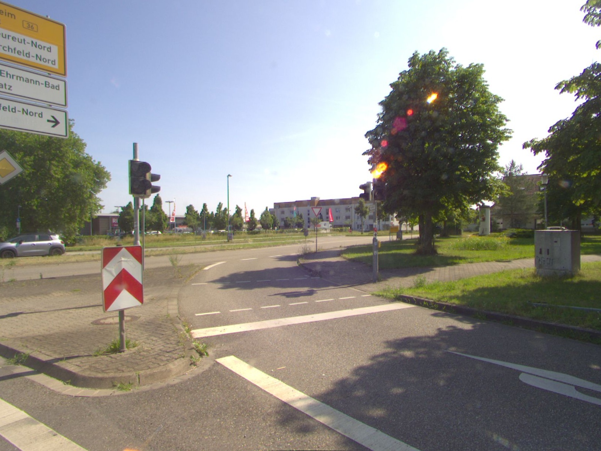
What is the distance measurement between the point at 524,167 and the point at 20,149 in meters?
69.1

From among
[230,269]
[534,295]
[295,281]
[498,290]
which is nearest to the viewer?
[534,295]

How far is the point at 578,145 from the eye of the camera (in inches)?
366

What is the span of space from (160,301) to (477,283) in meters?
8.03

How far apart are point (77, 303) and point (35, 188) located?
132 feet

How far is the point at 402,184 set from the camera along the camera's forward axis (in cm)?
1738

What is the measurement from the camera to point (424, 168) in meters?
17.0

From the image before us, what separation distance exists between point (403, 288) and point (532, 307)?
3388mm

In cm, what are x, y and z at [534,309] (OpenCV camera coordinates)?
(401, 138, 623)

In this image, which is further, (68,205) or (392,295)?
(68,205)

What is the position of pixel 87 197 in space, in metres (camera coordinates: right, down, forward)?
(-26.53, -3.28, 46.49)

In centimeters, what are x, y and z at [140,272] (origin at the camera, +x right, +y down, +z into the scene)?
(-206, 58, 478)

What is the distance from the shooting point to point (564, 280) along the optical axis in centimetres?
921

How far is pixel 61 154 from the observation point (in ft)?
135

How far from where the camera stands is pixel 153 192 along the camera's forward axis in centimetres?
881

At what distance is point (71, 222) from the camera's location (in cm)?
4838

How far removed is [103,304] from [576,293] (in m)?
10.3

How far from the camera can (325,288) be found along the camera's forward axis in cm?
1082

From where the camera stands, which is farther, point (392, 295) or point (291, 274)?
point (291, 274)

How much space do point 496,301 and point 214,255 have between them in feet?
67.0

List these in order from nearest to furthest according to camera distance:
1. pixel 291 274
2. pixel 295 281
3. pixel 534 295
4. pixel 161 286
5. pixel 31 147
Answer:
pixel 534 295 < pixel 161 286 < pixel 295 281 < pixel 291 274 < pixel 31 147

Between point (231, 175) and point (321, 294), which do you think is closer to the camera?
point (321, 294)

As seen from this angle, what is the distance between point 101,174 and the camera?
45798mm
